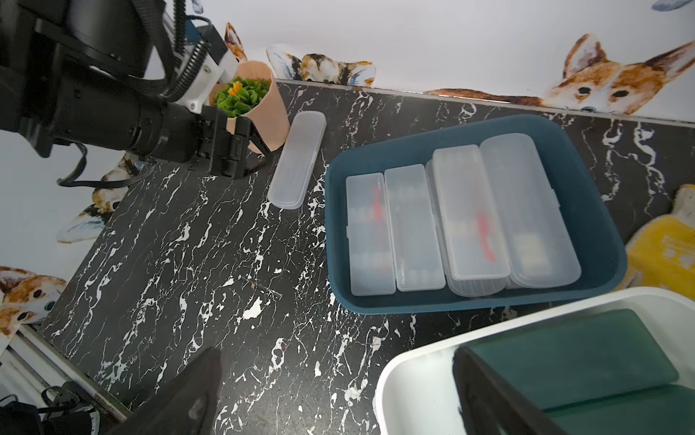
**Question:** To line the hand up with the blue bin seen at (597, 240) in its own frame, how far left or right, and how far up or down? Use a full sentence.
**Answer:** In the gripper's frame, pointing the fingers straight at the blue bin seen at (597, 240) calls for a shift of 0.309 meters right and 0.062 meters down.

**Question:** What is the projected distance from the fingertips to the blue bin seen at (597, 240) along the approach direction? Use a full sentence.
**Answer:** Along the gripper's pointing direction, the blue bin lies ahead of the fingertips by 0.189 meters.

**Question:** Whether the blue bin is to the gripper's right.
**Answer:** Yep

